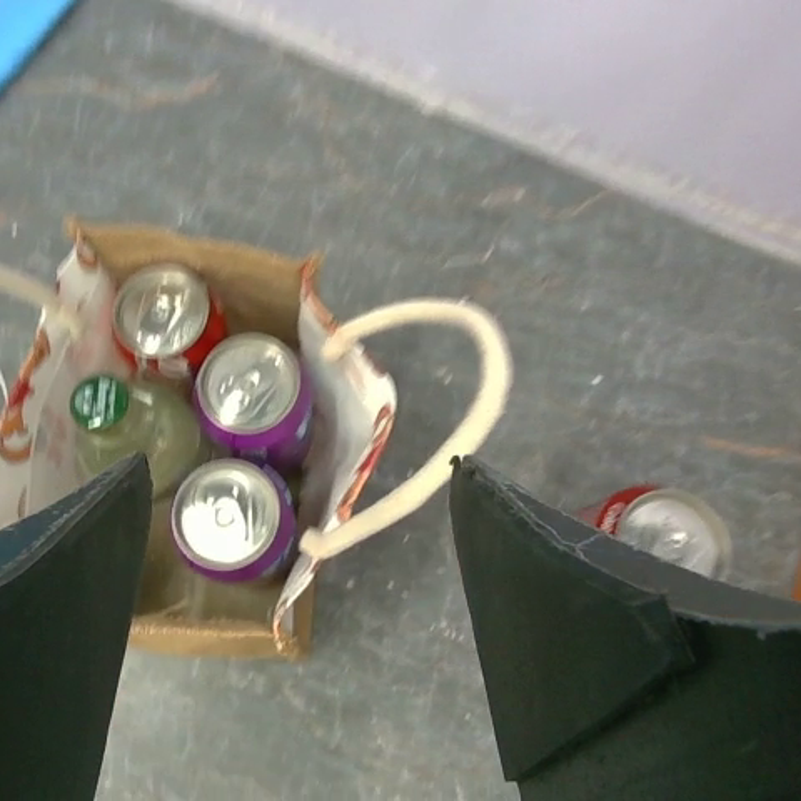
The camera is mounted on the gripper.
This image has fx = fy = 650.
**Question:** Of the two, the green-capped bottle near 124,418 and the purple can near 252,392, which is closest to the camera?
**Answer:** The green-capped bottle

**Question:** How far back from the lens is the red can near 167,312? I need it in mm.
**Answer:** About 359 millimetres

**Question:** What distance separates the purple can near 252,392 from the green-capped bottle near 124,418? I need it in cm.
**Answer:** About 7.6 centimetres

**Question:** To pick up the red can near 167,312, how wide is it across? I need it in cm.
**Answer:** About 6.1 centimetres

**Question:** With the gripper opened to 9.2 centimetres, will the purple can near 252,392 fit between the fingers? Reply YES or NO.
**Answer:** YES

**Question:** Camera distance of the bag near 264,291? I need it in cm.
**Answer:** About 37.7 centimetres

